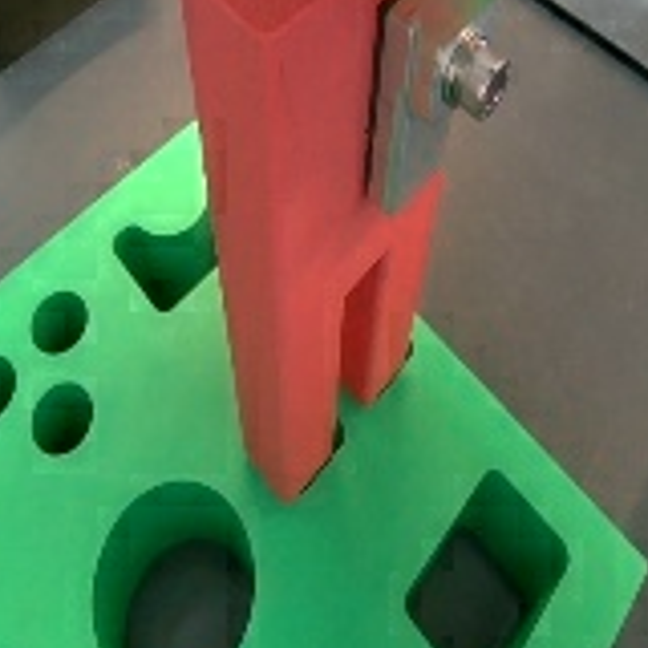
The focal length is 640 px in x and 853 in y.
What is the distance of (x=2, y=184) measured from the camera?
1.097ft

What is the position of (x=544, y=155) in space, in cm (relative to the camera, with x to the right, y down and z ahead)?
(12.7, -7.3, 36.2)

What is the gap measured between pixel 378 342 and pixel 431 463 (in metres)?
0.04

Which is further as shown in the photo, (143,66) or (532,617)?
(143,66)

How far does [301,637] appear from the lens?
0.682 ft

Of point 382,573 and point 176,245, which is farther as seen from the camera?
point 176,245

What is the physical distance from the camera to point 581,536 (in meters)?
0.23

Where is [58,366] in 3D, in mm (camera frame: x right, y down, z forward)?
(-100, 12, 239)

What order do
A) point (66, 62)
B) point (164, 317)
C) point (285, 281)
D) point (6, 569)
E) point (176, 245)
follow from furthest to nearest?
point (66, 62)
point (176, 245)
point (164, 317)
point (6, 569)
point (285, 281)

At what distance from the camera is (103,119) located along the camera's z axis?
35.7 centimetres

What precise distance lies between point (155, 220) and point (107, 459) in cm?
8.1

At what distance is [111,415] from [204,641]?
0.07 metres

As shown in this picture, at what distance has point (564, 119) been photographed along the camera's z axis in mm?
375

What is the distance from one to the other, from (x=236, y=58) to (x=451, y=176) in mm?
257

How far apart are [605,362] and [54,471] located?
24.8 cm

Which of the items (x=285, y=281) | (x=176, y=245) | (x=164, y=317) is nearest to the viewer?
(x=285, y=281)

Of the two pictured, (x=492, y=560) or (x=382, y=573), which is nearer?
(x=382, y=573)

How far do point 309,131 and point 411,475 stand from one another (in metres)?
0.13

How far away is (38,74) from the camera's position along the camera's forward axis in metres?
0.37

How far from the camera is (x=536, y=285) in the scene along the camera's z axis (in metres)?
0.33

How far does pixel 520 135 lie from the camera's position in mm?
368

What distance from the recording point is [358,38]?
0.12 metres

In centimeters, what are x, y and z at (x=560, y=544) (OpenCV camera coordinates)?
(8.2, 5.7, 22.6)
